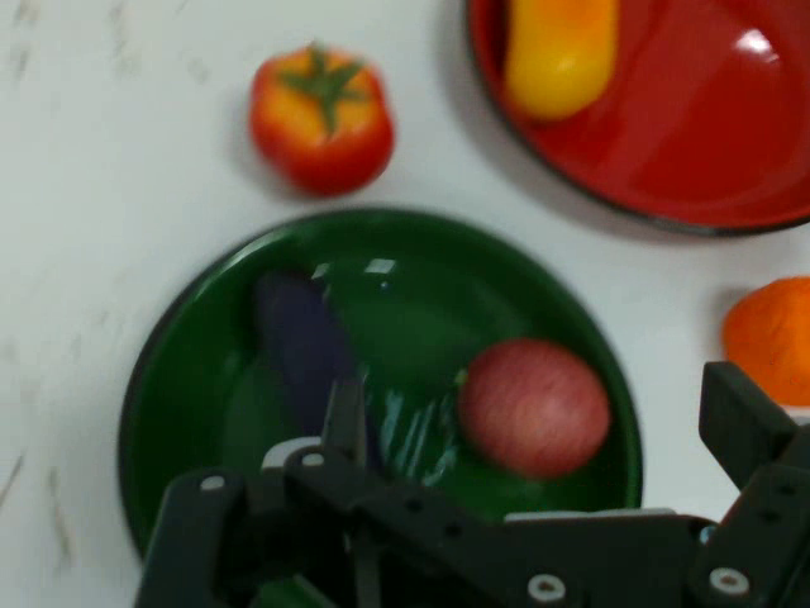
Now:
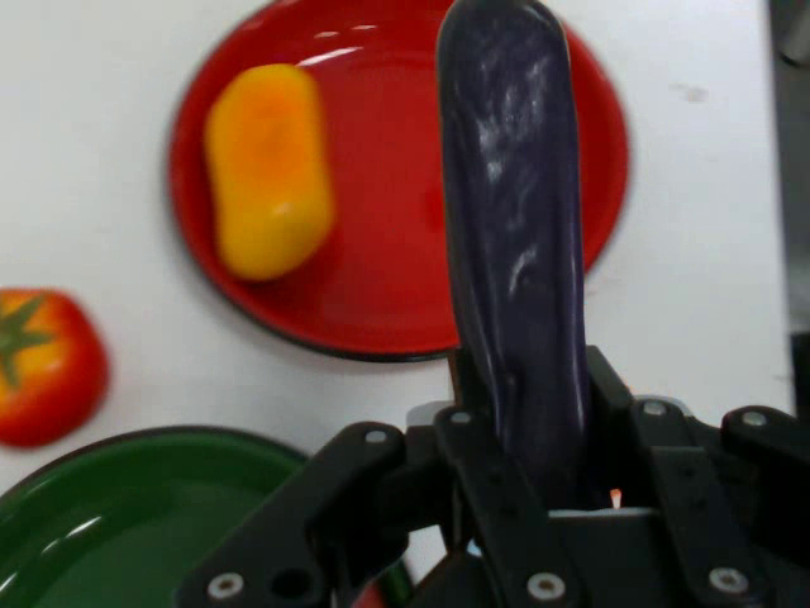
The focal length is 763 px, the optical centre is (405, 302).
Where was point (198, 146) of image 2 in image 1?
out of view
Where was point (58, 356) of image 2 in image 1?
[365, 120]
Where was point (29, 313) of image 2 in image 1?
[348, 76]
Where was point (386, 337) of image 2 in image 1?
[631, 203]
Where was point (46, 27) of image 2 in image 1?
out of view
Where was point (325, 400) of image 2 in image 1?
[556, 244]
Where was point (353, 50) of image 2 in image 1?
out of view
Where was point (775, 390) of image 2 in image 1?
out of view
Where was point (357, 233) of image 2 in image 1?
[617, 107]
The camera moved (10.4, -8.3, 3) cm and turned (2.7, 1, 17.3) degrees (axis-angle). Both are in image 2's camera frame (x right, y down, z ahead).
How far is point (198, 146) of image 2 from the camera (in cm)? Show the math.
In image 1: out of view, so can't triangulate
Depth ≈ 41.2 cm
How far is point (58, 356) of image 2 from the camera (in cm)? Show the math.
In image 1: (365, 120)
Lens distortion: small
With the camera's turn undone = (365, 120) rotated by (-2.7, -1, -17.3) degrees = (306, 179)
Disparity in x = 306 - 58 = 248 px
Pixels from centre = 306 - 405 = -99 px
Depth = (focal length × move right - pixels from centre × move ahead) / disparity = (763 × 10.4 - (-99) × 3) / 248 = (7935.2 - (-297)) / 248 = 8232.2 / 248 = 33.2 cm
